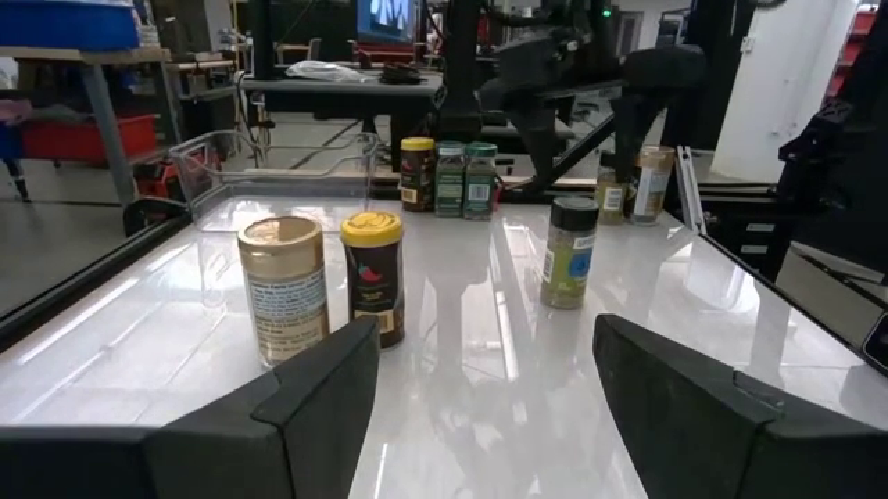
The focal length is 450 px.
If the robot turns its camera a little to the left, does the tan-lidded jar seen at [282, 241] move toward the middle of the view?
yes
Someone who gets it right says the tan-lidded jar seen at [282, 241] is on which side of the gripper in the camera view, right or left?
left
